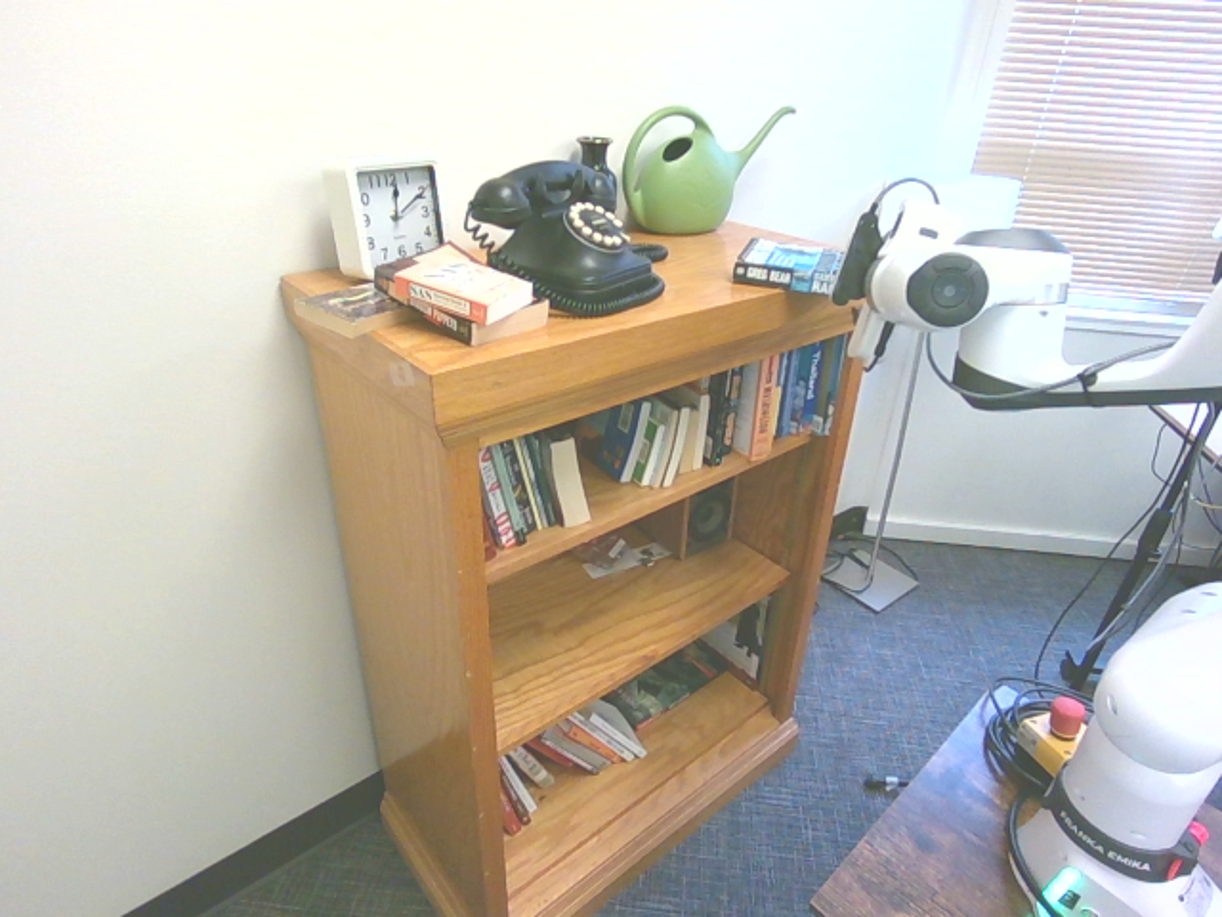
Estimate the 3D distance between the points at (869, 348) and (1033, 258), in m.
0.21
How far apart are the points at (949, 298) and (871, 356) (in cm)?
18.1
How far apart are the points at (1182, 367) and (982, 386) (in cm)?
16.8
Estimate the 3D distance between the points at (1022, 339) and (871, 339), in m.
0.18
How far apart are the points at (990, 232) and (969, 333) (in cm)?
9.8
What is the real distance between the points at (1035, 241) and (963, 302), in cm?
9.9
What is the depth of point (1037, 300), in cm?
72.0
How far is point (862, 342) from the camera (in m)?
0.89
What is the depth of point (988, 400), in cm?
76.1
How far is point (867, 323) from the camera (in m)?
0.89
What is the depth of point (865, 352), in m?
0.90
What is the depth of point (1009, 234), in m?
0.72
